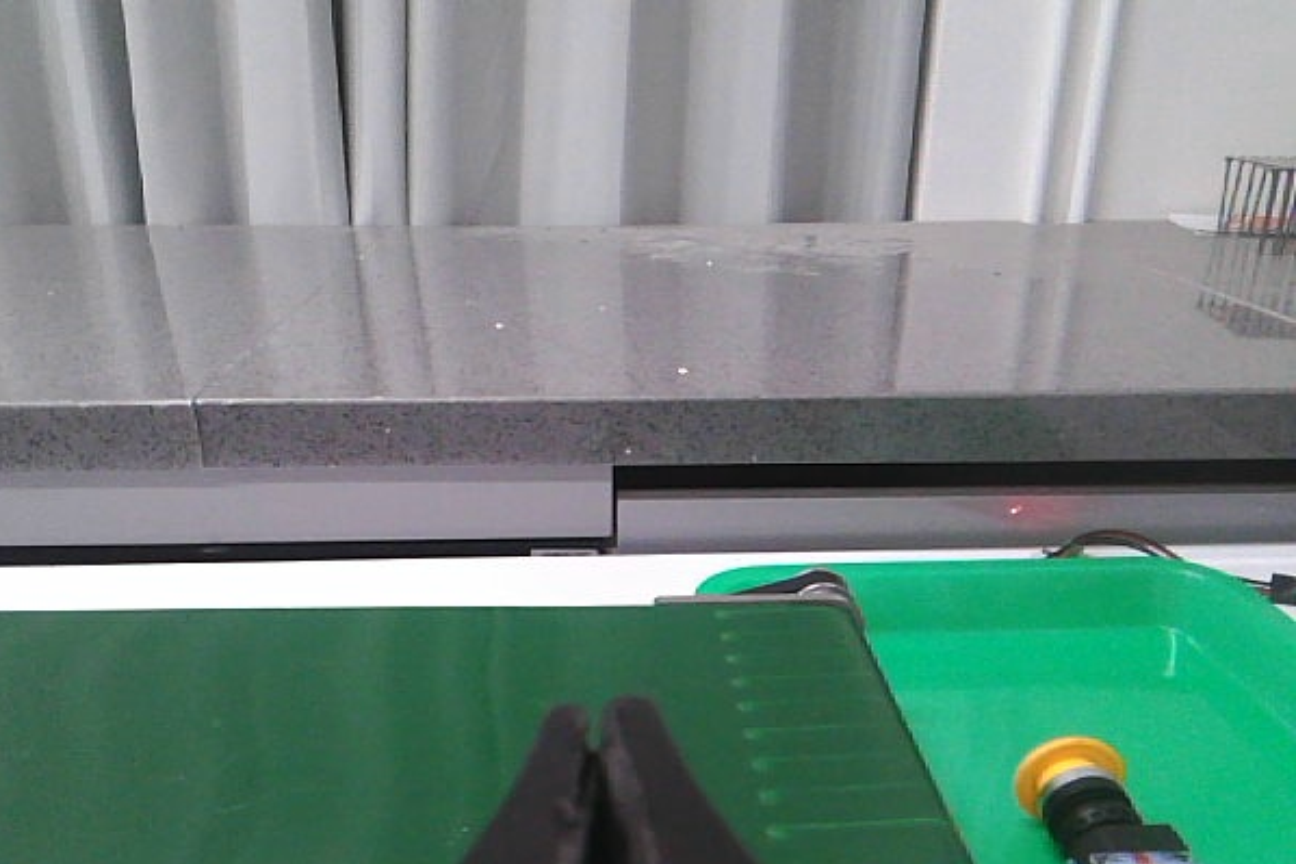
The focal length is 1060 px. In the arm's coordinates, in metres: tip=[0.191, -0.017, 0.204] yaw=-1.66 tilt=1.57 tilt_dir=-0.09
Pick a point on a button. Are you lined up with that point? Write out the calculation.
Button: at (1117, 834)
Where the gripper would land if it went straight down: below the picture
Offset right in the picture ≈ 0.157 m
Offset up in the picture ≈ 0.190 m
Picture right, in the arm's axes = (cos(yaw), sin(yaw)) = (cos(-1.66), sin(-1.66)) = (-0.089, -0.996)
Picture up, in the arm's axes = (-sin(yaw), cos(yaw)) = (0.996, -0.089)
Move = offset right × picture right + offset up × picture up = 0.157 × (-0.089, -0.996) + 0.190 × (0.996, -0.089) = (0.175, -0.173) m
Goal = tip + move = (0.191, -0.017) + (0.175, -0.173) = (0.366, -0.190) m
Distance to move = √(0.175² + (-0.173)²) = 0.246 m
Lined up (within 0.02 m)? 0.246 ≥ 0.02, so no
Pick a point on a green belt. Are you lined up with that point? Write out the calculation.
Green belt: at (343, 735)
Where the gripper would land if it went straight down: below the picture
Offset right in the picture ≈ -0.089 m
Offset up in the picture ≈ 0.193 m
Picture right, in the arm's axes = (cos(yaw), sin(yaw)) = (cos(-1.66), sin(-1.66)) = (-0.089, -0.996)
Picture up, in the arm's axes = (-sin(yaw), cos(yaw)) = (0.996, -0.089)
Move = offset right × picture right + offset up × picture up = -0.089 × (-0.089, -0.996) + 0.193 × (0.996, -0.089) = (0.200, 0.071) m
Goal = tip + move = (0.191, -0.017) + (0.200, 0.071) = (0.391, 0.054) m
Distance to move = √(0.200² + 0.071²) = 0.212 m
Lined up (within 0.02 m)? 0.212 ≥ 0.02, so no
